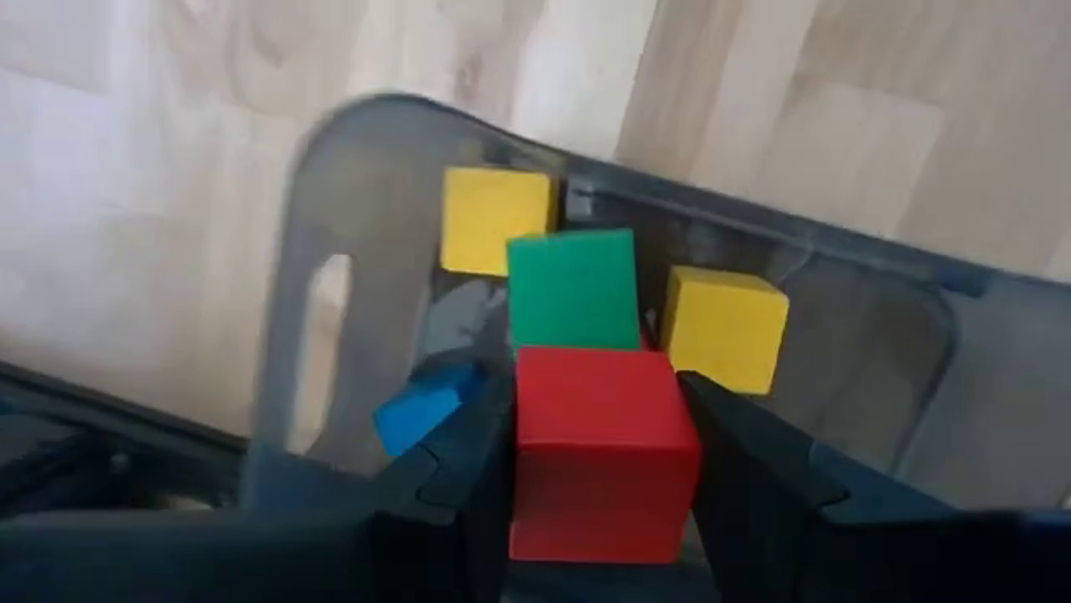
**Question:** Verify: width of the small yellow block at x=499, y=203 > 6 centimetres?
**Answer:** nope

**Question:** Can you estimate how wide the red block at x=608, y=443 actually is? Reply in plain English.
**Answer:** 2.9 centimetres or so.

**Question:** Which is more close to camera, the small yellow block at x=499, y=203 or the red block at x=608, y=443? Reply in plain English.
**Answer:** The closer one is the red block.

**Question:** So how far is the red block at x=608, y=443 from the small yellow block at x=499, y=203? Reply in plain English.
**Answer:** Roughly 8.9 centimetres.

